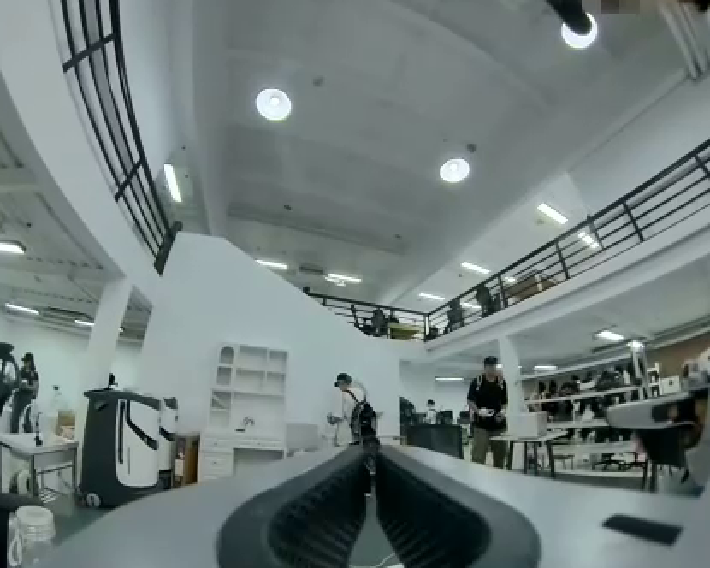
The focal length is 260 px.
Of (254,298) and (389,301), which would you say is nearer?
(254,298)

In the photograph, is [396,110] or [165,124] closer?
[165,124]

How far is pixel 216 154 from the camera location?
4.861 m

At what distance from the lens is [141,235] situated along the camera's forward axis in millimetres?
3261

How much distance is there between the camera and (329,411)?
141.67 inches

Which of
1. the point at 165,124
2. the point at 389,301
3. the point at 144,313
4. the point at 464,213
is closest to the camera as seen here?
the point at 165,124

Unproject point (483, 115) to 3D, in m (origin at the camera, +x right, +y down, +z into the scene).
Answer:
(2.365, -3.257, 4.179)

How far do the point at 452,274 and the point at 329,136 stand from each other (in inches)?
228.45

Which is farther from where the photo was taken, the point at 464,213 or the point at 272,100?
the point at 464,213

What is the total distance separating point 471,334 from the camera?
5003 mm

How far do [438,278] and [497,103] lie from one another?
5673 millimetres

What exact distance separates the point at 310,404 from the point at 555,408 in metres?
4.278

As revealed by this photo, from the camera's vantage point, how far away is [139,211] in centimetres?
309.9

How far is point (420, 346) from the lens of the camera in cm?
630.6

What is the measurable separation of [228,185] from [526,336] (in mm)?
7572

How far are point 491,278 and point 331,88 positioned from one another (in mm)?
4854

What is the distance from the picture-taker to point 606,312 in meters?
3.129

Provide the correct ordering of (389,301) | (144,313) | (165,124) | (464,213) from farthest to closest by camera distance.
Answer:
(389,301) > (464,213) > (144,313) > (165,124)

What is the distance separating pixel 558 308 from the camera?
338.3cm

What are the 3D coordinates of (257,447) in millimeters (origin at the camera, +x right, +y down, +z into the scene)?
(-1194, 1926, 2614)

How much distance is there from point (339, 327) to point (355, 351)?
19.16 inches

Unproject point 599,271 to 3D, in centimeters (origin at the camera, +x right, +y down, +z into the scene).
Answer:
(338.7, -27.6, 275.6)

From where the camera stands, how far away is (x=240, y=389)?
124.06 inches
